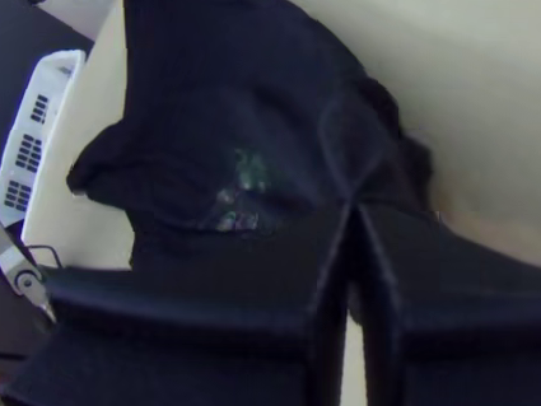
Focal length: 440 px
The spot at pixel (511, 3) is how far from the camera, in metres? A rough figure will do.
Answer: 0.35 metres
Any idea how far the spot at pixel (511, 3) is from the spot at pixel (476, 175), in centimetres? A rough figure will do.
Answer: 18 centimetres
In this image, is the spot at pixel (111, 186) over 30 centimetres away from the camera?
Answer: yes
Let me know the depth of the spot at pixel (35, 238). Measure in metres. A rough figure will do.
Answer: 0.85 metres
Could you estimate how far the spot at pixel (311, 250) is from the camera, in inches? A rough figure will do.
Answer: 3 inches
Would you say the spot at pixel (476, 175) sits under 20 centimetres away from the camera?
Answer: no
